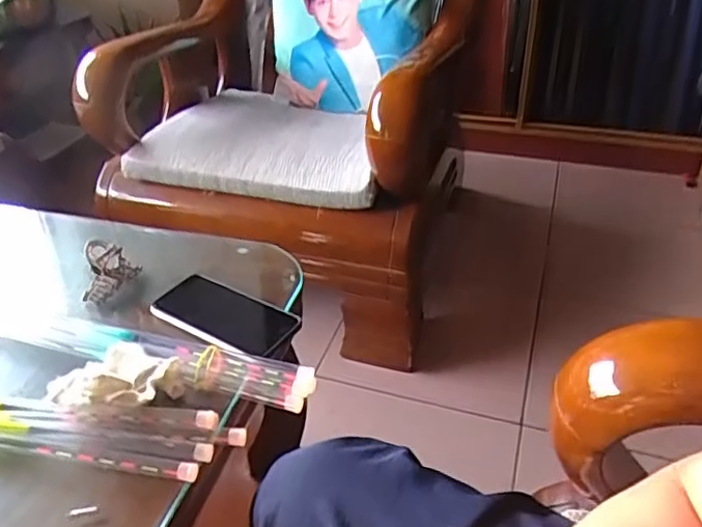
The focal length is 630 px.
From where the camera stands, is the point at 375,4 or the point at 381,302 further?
the point at 375,4

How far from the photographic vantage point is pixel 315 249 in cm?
124.7

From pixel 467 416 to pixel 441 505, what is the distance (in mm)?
736

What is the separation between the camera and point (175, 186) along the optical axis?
49.88 inches

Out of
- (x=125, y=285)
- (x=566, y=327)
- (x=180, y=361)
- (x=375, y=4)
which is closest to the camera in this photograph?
(x=180, y=361)

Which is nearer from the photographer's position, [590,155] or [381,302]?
[381,302]

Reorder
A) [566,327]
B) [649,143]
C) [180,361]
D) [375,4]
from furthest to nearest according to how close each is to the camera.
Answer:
[649,143]
[566,327]
[375,4]
[180,361]

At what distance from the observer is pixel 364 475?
50.5cm

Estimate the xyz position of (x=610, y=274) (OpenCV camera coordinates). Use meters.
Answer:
(0.640, 0.026, 1.581)

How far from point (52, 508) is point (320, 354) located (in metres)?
0.795

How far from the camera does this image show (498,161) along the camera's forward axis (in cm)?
189.1

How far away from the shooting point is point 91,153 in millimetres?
1369

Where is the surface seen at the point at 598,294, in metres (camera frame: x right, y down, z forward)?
(0.603, 0.074, 1.559)

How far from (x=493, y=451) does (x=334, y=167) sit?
23.71 inches

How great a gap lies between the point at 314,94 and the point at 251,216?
1.280 feet

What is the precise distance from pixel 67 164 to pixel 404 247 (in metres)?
0.767

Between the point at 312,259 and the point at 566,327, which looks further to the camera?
the point at 566,327

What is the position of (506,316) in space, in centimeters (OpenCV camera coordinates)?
(36.9, 12.6, 151.8)

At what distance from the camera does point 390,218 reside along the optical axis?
46.32 inches

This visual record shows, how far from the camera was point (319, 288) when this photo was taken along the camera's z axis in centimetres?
127.4

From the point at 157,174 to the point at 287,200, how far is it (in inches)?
10.84

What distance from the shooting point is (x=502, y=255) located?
1554mm

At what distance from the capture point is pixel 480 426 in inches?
46.65
